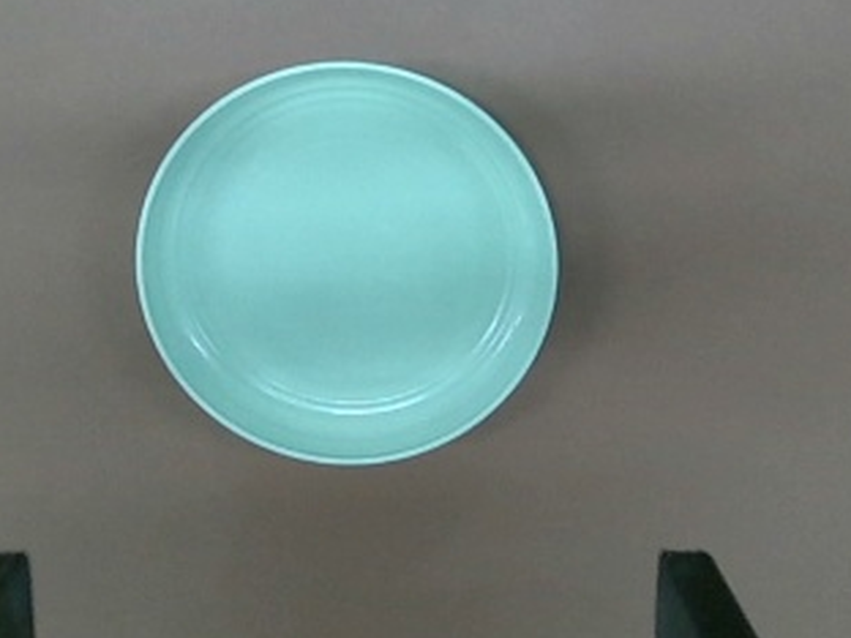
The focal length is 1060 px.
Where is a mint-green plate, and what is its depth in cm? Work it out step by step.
Position in the image: (347, 252)
Opposite edges: (137, 263), (555, 263)
Size in pixels = 555 − 137 = 418 px
Real size ≈ 19.7 cm
Distance = focal length × real size ÷ size in pixels = 1060 × 19.7 ÷ 418 = 50.0 cm
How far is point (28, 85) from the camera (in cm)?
50.3
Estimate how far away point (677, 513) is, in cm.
55.1
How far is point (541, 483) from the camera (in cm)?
54.7
